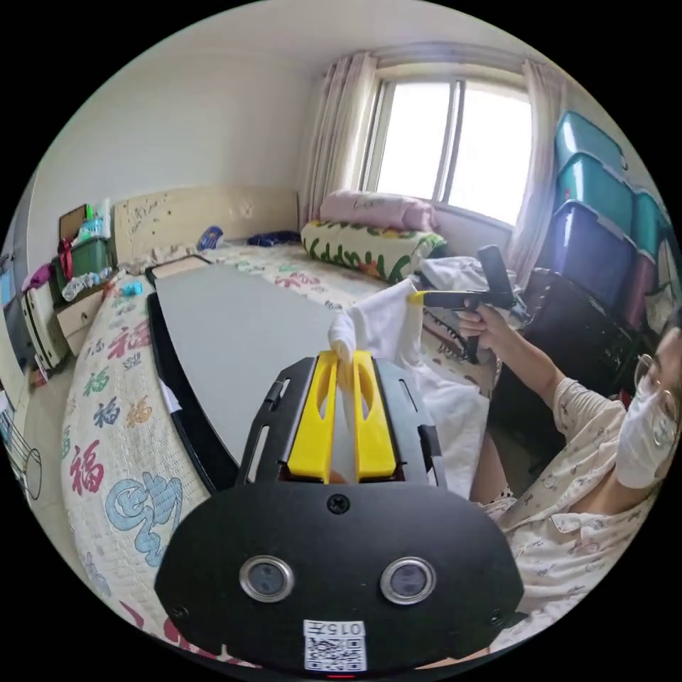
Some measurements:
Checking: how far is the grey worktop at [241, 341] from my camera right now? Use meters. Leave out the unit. 0.716
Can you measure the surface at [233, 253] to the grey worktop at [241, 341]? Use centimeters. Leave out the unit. 198.5
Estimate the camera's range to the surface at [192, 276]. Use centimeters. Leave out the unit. 131.9
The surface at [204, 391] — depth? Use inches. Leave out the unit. 19.5
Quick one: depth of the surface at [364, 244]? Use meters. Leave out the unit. 1.681
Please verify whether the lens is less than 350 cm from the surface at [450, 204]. yes
